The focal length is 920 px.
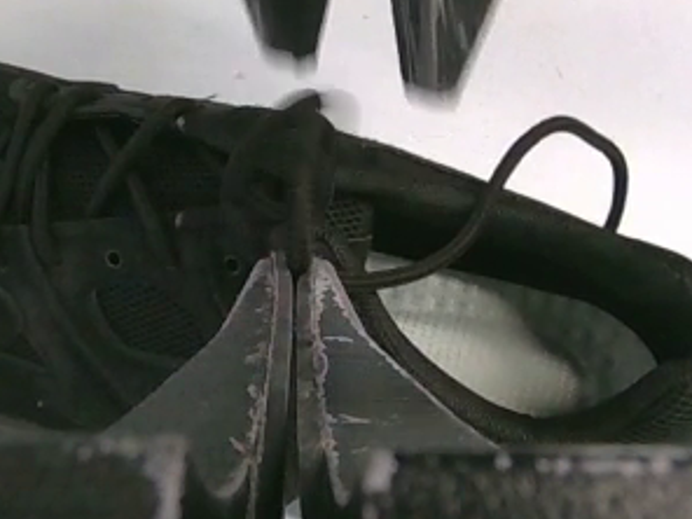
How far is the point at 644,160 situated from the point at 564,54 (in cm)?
5.1

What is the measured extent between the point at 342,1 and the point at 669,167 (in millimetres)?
140

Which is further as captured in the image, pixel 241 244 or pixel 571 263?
pixel 571 263

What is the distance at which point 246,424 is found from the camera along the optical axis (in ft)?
0.279

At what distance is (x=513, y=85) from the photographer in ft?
1.143

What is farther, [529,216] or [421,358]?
[529,216]

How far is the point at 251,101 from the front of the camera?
326 mm

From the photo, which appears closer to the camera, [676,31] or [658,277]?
[658,277]

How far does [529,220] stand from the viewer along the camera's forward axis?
23.0 centimetres

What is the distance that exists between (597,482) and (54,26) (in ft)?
1.060

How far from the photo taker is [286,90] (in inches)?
13.01

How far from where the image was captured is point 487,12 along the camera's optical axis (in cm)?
16.2

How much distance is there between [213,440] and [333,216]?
12.2 cm

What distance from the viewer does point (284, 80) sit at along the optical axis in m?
0.331

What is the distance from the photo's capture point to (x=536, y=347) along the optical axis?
0.848 ft

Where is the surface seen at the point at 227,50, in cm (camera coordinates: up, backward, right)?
(7.7, -33.2, -4.4)

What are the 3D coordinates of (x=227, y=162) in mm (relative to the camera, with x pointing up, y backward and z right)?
(22, -205, -27)
